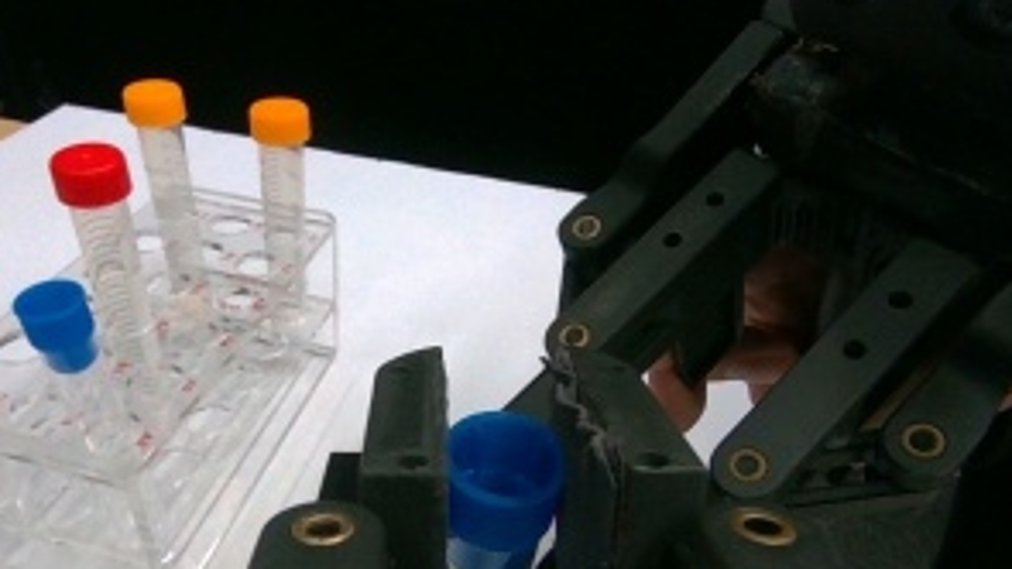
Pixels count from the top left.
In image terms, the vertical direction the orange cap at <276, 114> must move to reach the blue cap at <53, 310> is down.
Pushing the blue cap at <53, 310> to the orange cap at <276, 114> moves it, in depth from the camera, farther
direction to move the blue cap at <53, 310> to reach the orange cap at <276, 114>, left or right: right
